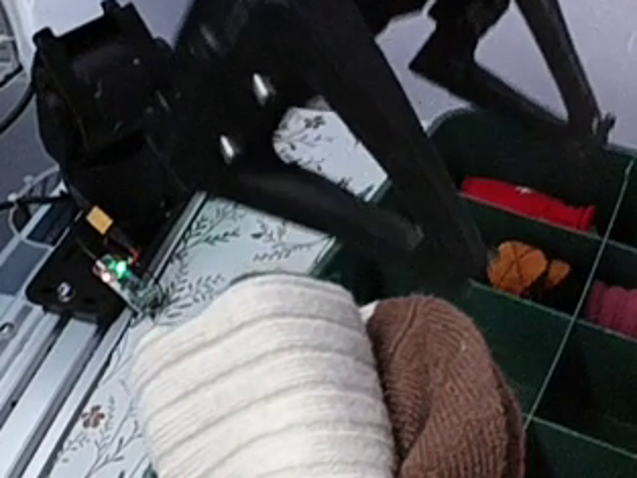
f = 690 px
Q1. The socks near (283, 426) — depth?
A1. 89mm

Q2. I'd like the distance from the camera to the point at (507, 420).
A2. 98mm

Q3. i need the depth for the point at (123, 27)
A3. 391mm

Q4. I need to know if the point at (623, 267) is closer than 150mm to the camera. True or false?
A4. false

